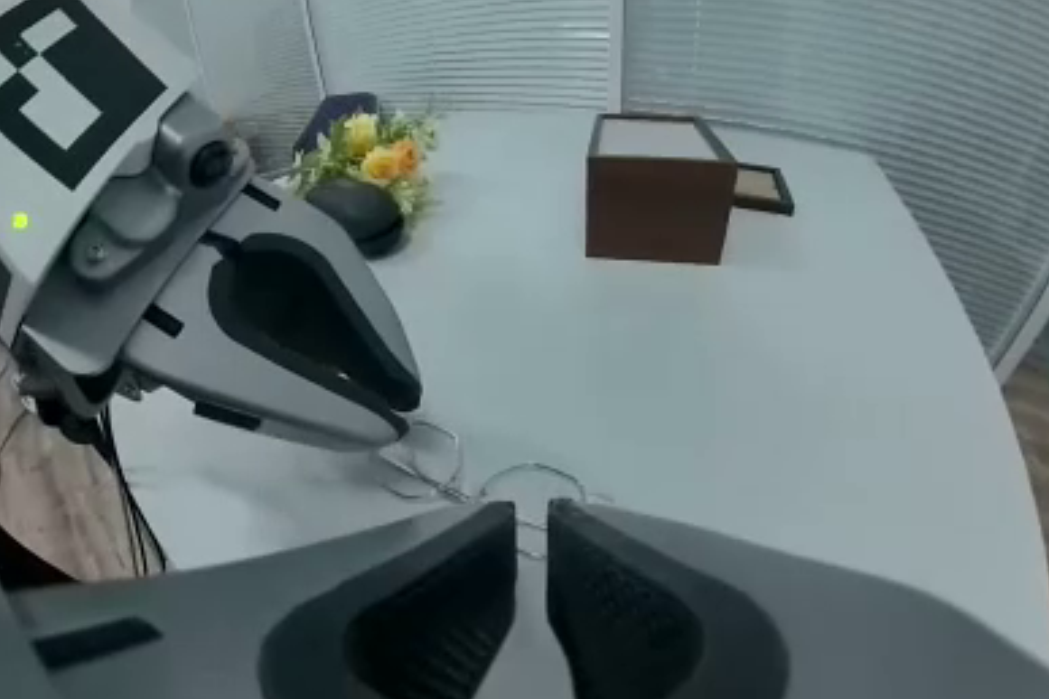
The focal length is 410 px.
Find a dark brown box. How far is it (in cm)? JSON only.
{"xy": [649, 204], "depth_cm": 33.8}
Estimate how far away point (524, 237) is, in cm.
42.1
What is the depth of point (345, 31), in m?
1.12
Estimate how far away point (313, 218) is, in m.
0.16
